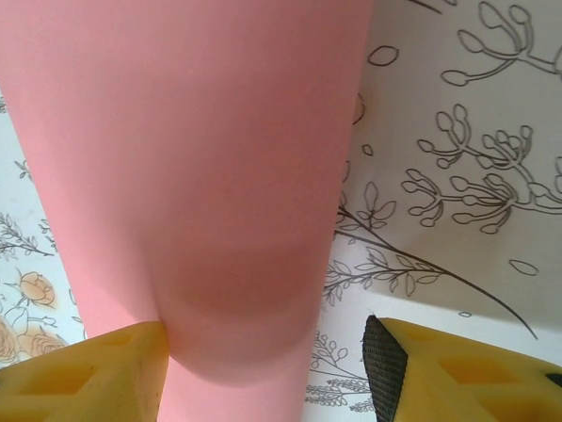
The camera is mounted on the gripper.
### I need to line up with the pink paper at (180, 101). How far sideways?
15 mm to the left

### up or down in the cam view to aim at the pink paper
Up

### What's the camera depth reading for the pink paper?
63 mm

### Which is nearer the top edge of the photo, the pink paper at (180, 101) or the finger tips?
The pink paper at (180, 101)

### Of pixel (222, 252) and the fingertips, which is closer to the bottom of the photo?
The fingertips

